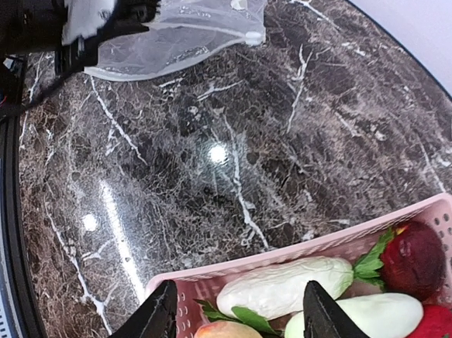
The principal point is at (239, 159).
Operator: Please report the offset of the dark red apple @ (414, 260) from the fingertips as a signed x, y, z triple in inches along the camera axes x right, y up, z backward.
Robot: (6.2, -1.5, -3.9)
